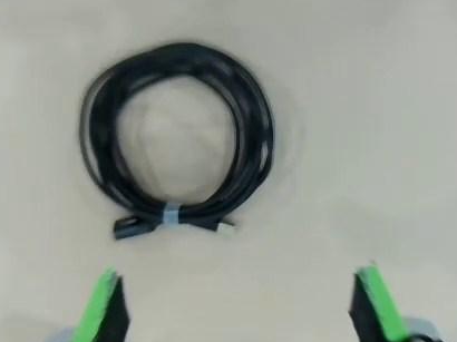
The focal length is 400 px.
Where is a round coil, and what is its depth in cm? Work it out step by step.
Position in the image: (176, 136)
Edge pixels: (169, 44), (184, 224)
Size in pixels = √((184 − 169)² + (224 − 44)²) = 181 px
True size ≈ 13.0 cm
Distance from the camera = focal length × true size / size in pixels = 400 × 13.0 / 181 = 28.7 cm
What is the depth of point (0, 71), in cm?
28.7
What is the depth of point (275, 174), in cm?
30.2
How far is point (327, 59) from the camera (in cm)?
29.2
